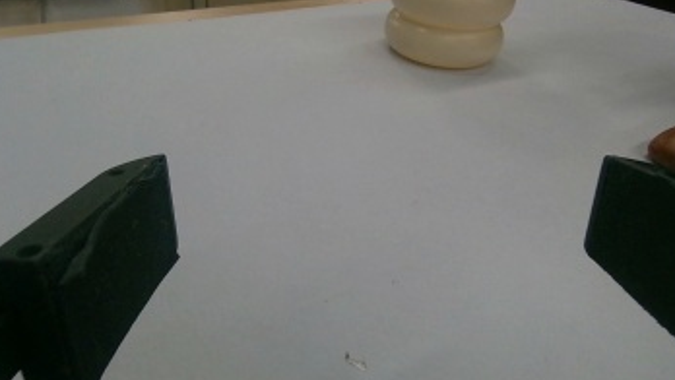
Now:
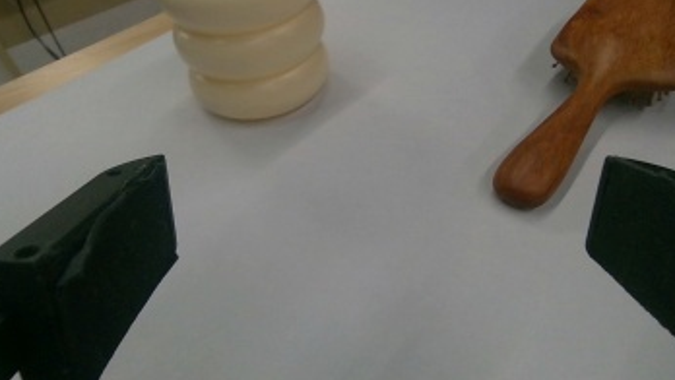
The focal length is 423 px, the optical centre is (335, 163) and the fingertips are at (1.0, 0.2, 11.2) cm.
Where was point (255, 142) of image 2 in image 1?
[426, 80]
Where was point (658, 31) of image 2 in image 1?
out of view
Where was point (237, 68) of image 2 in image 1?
[432, 14]
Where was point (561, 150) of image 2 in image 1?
out of view
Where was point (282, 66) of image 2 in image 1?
[469, 26]
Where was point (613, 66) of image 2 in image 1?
out of view
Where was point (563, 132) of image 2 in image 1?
out of view
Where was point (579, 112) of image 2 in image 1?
out of view
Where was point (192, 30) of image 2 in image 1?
out of view
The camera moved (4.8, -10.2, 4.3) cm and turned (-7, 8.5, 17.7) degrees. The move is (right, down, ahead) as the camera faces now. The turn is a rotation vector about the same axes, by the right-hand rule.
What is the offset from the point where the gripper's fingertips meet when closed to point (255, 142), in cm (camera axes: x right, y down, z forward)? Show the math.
Match in image 1: (426, 80)
Lens distortion: small
Corrected for the turn = (426, 80) rotated by (7, -8.5, -17.7) degrees = (327, 12)
Shift in y = 12 - 142 = -130 px
Pixels from centre = 12 - 163 = -151 px
Depth = (focal length × move down - pixels from centre × move ahead) / shift = (423 × (-10.2) - (-151) × 4.3) / (-130) = (-4314.6 - (-649.3)) / (-130) = -3665.3 / (-130) = 28.2 cm
Right of the camera = (x - centre x) × depth / focal length = (255 - 335) × 28.2 / 423 = -5.3 cm
Down from the camera = (y - centre y) × depth / focal length = (142 - 163) × 28.2 / 423 = -1.4 cm
Offset = (right, down, depth) - fingertips = (-5.3, -1.4, 28.2) - (1.0, 0.2, 11.2) = (-6.3, -1.6, 17.0) cm
Between the fingers? no
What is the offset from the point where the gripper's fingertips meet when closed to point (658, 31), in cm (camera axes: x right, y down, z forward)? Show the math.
Match in image 1: out of view, so can't triangulate
Depth ≈ 25.7 cm
Right of the camera ≈ 19.9 cm
Down from the camera ≈ -8.1 cm
Offset = (right, down, depth) - fingertips = (19.9, -8.1, 25.7) - (1.0, 0.2, 11.2) = (18.9, -8.3, 14.5) cm
Between the fingers? no
